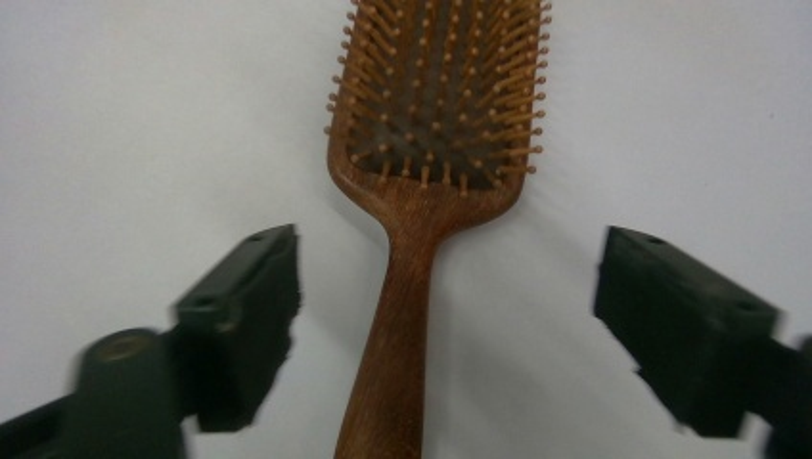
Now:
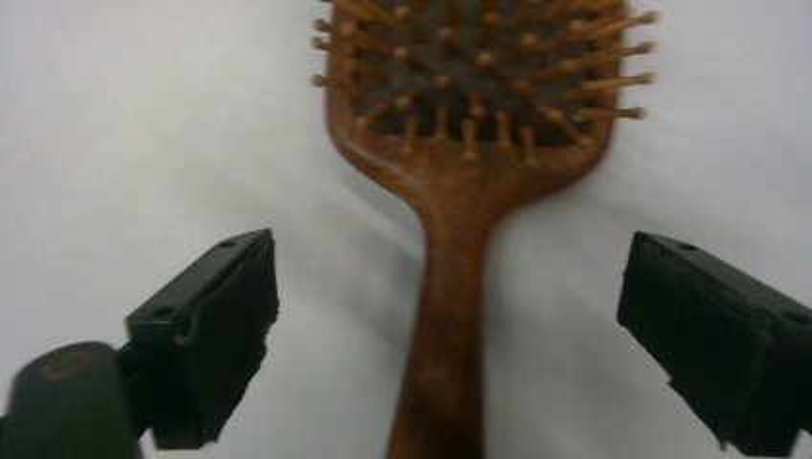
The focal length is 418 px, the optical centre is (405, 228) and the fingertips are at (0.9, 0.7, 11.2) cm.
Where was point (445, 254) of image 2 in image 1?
[403, 256]
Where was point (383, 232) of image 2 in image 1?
[358, 248]
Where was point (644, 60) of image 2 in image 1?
[542, 139]
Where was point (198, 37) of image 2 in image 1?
[238, 96]
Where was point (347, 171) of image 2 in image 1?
[337, 196]
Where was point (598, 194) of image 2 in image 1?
[514, 229]
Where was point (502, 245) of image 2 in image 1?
[445, 260]
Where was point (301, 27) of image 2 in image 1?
[314, 98]
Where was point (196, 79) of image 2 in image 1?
[232, 124]
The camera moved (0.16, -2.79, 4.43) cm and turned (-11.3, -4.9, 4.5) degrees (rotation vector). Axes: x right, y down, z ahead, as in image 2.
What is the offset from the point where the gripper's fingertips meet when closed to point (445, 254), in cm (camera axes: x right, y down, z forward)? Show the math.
Same point in image 1: (403, 256)
Lens distortion: small
With the camera's turn undone = (403, 256) rotated by (11.3, 4.9, -4.5) degrees = (438, 172)
Shift in y = 172 − 254 = -82 px
Pixels from centre = 172 − 228 = -56 px
Depth = (focal length × move down − pixels from centre × move ahead) ÷ shift = (418 × (-2.79) − (-56) × 4.43) ÷ (-82) = (-1166.22 − (-248.08)) ÷ (-82) = -918.14 ÷ (-82) = 11.2 cm
Right of the camera = (x − centre x) × depth ÷ focal length = (445 − 405) × 11.2 ÷ 418 = 1.1 cm
Down from the camera = (y − centre y) × depth ÷ focal length = (254 − 228) × 11.2 ÷ 418 = 0.7 cm
Offset = (right, down, depth) − fingertips = (1.1, 0.7, 11.2) − (0.9, 0.7, 11.2) = (0.2, 0.0, 0.0) cm
Between the fingers? yes
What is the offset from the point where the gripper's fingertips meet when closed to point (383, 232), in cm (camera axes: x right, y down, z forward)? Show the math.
Same point in image 1: (358, 248)
Lens distortion: small
With the camera's turn undone = (358, 248) rotated by (11.3, 4.9, -4.5) degrees = (392, 167)
Shift in y = 167 − 232 = -65 px
Pixels from centre = 167 − 228 = -61 px
Depth = (focal length × move down − pixels from centre × move ahead) ÷ shift = (418 × (-2.79) − (-61) × 4.43) ÷ (-65) = (-1166.22 − (-270.23)) ÷ (-65) = -895.99 ÷ (-65) = 13.8 cm
Right of the camera = (x − centre x) × depth ÷ focal length = (383 − 405) × 13.8 ÷ 418 = -0.7 cm
Down from the camera = (y − centre y) × depth ÷ focal length = (232 − 228) × 13.8 ÷ 418 = 0.1 cm
Offset = (right, down, depth) − fingertips = (-0.7, 0.1, 13.8) − (0.9, 0.7, 11.2) = (-1.6, -0.6, 2.6) cm
Between the fingers? no
